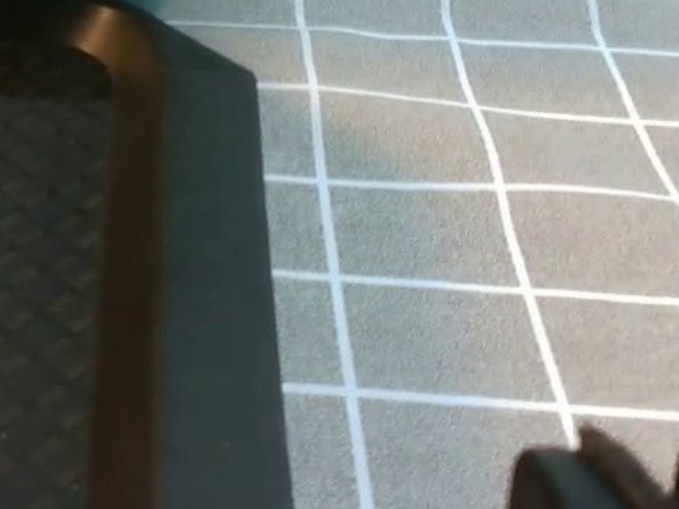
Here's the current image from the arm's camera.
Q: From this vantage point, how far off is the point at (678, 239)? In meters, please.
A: 0.374 m
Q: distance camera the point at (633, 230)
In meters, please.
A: 0.376 m
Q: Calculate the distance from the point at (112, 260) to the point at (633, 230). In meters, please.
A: 0.146 m
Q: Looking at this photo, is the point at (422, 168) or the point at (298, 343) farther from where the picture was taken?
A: the point at (422, 168)
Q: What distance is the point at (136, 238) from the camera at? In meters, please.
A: 0.314 m
